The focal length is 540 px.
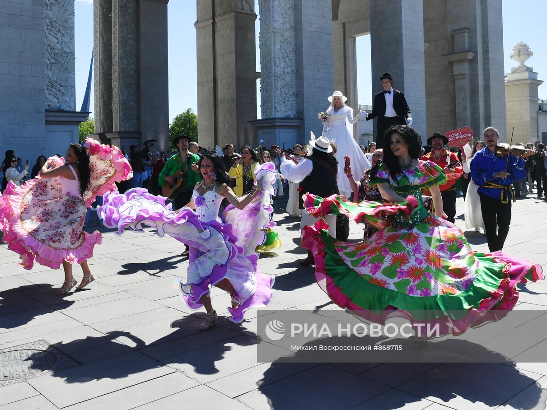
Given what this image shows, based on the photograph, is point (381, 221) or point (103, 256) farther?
point (103, 256)

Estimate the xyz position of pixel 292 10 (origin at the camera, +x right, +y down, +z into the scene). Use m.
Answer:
(0.68, -6.81, 19.11)

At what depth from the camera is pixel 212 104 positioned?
86.2ft

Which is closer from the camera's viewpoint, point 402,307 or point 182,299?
point 402,307

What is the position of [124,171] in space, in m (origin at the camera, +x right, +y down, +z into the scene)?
(-2.01, -0.45, 7.29)

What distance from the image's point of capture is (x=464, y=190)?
1836cm

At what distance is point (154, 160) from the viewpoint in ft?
65.9

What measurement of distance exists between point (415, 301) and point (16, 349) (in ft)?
11.4

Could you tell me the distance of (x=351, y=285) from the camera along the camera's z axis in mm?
4377

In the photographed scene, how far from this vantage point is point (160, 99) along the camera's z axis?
24107 millimetres

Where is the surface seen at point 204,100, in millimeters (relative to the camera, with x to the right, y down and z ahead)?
(-3370, -5128, 26613)

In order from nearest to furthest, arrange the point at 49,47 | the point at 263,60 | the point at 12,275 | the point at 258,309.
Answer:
the point at 258,309
the point at 12,275
the point at 49,47
the point at 263,60

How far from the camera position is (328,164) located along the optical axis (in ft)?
27.0

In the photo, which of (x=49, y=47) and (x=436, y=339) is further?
(x=49, y=47)

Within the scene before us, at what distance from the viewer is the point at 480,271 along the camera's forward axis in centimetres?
437

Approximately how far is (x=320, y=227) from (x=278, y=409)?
168 cm

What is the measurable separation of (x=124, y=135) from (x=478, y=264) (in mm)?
21069

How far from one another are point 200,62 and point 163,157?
9.28 m

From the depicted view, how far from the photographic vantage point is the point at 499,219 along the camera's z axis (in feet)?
24.6

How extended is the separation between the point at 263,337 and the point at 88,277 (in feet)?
10.2

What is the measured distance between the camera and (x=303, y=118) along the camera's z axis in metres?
19.0

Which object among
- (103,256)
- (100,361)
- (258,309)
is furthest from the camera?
(103,256)

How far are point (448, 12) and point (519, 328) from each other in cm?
2452
